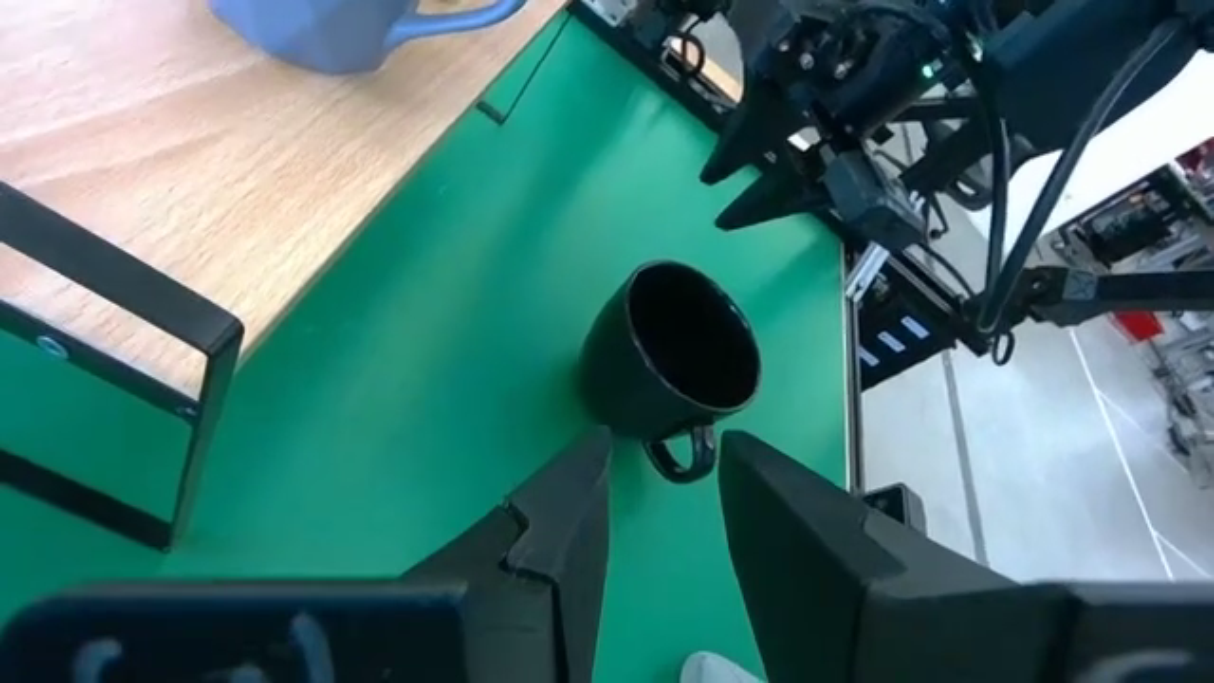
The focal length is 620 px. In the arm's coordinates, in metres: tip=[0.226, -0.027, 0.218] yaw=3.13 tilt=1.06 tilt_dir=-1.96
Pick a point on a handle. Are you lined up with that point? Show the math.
Handle: pixel (672, 471)
Where the gripper would land, going straight down: (344, 641)
Gap right in the image ≈ 0.181 m
Gap up in the image ≈ 0.116 m
Image right, in the arm's axes = (cos(yaw), sin(yaw)) = (cos(3.13), sin(3.13)) = (-1.000, 0.012)
Image up, in the arm's axes = (-sin(yaw), cos(yaw)) = (-0.012, -1.000)
Move = gap right * image right + gap up * image up = 0.181 * (-1.000, 0.012) + 0.116 * (-0.012, -1.000) = (-0.182, -0.114) m
Goal = tip + move = (0.226, -0.027) + (-0.182, -0.114) = (0.044, -0.141) m
Distance to move = sqrt((-0.182)^2 + (-0.114)^2) = 0.215 m
Lined up (within 0.02 m)? 0.215 >= 0.02, so no
